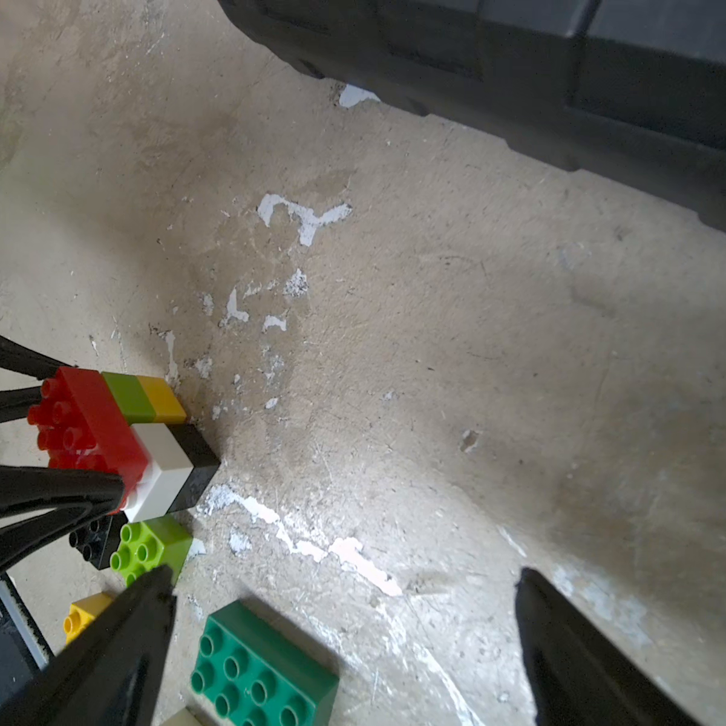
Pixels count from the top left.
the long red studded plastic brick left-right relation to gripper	left
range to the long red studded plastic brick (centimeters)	18.3
